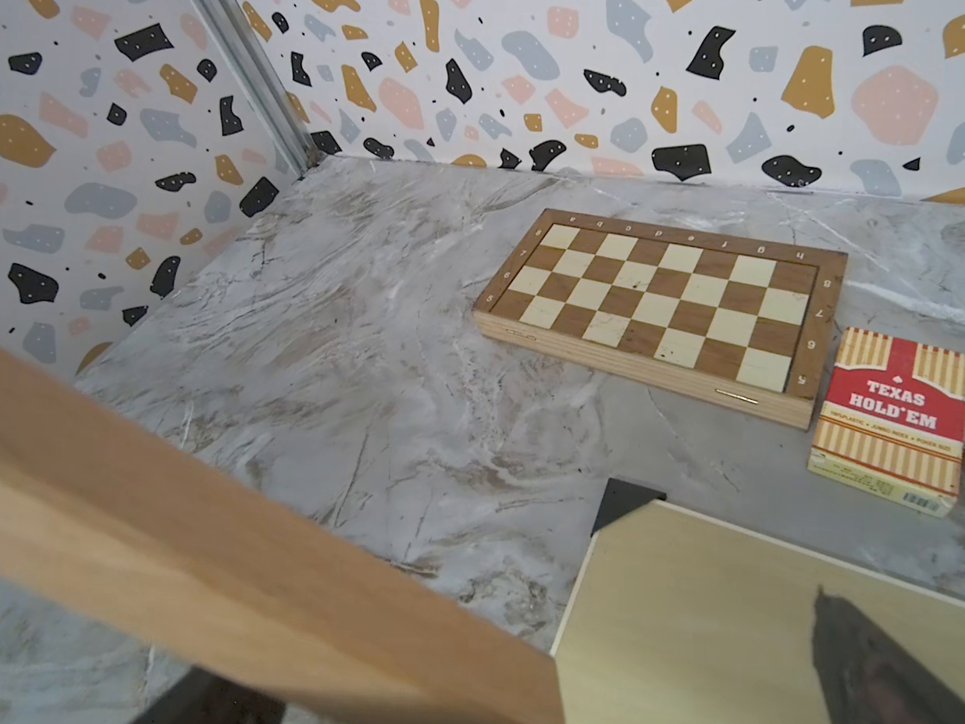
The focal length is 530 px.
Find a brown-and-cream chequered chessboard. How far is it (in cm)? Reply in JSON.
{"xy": [700, 314], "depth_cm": 34.5}
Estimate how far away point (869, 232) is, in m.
0.405
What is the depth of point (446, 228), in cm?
52.8
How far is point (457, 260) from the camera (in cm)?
49.0
